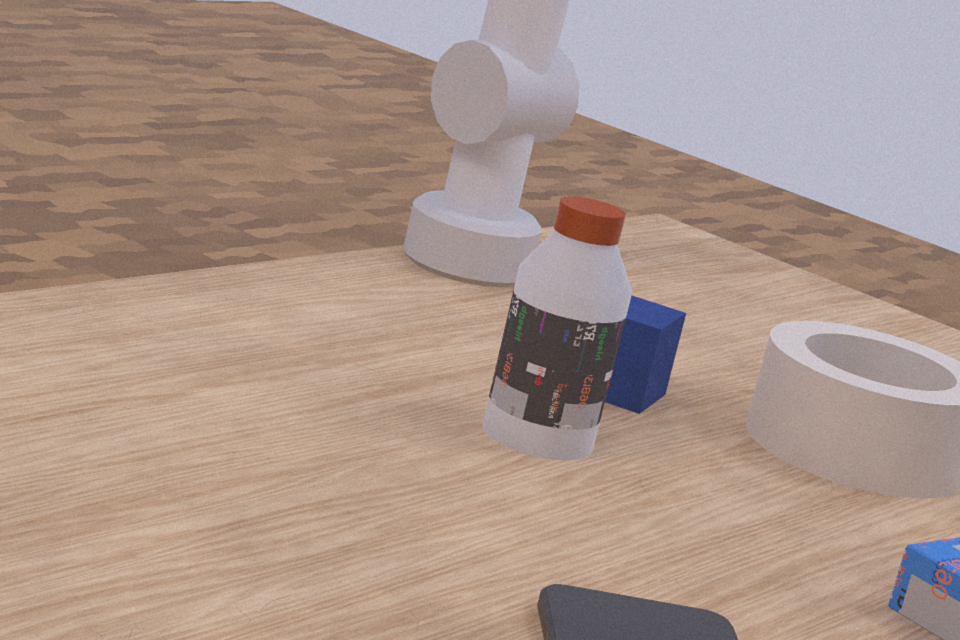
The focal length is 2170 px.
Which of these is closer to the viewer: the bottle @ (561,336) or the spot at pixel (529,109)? The bottle @ (561,336)
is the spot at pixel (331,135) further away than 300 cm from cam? Yes
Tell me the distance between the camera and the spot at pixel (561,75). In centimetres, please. 121 cm
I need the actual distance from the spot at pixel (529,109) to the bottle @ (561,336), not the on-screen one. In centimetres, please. 27 cm
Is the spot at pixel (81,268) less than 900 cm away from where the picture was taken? Yes
